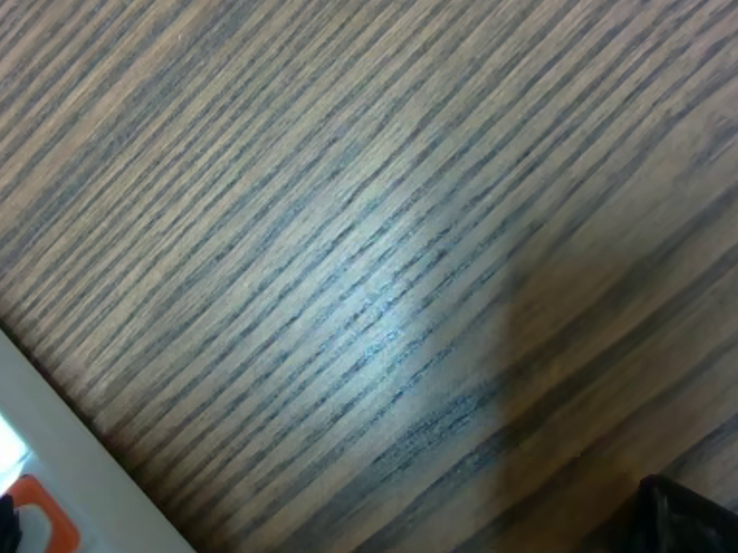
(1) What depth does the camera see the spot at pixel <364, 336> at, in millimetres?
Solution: Estimated at 112 millimetres.
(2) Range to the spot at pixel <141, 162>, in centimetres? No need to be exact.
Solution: The depth is 12 centimetres.
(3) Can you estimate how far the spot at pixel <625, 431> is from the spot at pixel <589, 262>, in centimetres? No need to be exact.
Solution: They're about 3 centimetres apart.
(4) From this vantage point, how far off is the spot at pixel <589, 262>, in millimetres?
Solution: 106 millimetres.
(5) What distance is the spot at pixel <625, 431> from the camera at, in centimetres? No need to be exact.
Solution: Its depth is about 10 centimetres.
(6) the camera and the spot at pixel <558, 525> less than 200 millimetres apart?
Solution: Yes
